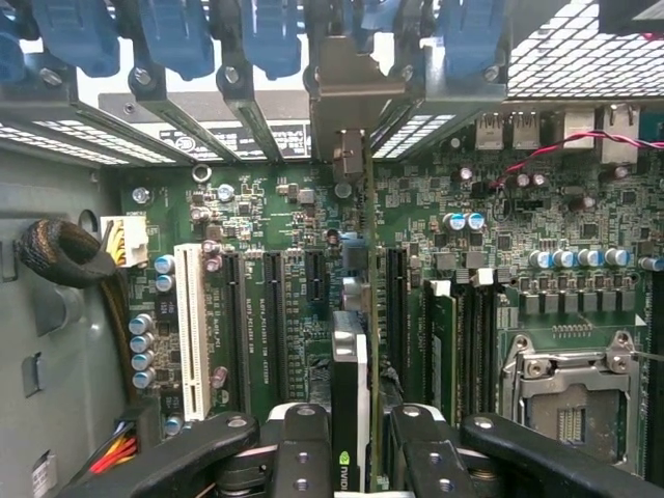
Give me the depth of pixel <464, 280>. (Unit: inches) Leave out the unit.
7.6
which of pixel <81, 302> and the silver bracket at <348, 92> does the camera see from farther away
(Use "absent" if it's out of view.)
pixel <81, 302>
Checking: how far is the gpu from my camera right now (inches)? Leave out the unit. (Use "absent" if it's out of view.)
4.9
